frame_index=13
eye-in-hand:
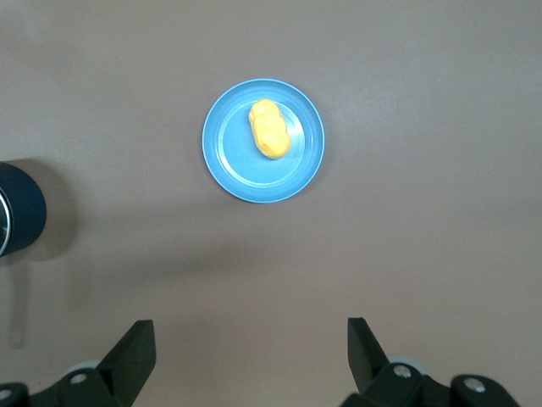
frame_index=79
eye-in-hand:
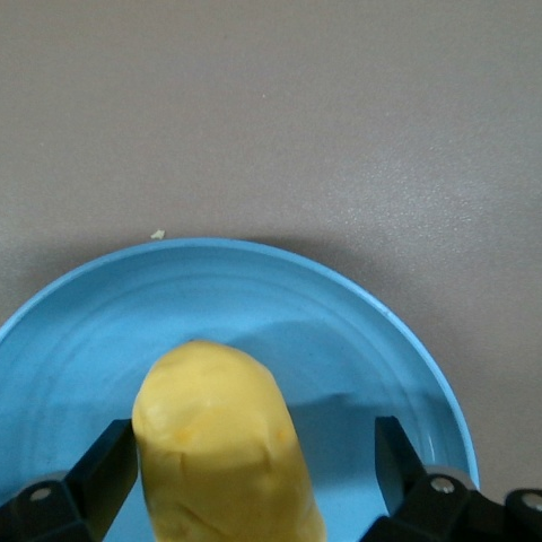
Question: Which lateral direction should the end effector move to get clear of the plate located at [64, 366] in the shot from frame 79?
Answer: Right

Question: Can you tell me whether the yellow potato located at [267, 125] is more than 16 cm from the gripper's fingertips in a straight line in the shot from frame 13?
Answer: Yep

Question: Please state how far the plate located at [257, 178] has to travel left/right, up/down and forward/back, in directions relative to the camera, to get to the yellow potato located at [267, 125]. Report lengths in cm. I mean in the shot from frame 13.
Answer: 1.9 cm right; 7.8 cm up; 5.1 cm back

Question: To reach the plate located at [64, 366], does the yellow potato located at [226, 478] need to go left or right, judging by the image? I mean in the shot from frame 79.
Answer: Left

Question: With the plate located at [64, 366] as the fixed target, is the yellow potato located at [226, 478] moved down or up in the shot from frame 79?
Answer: Up

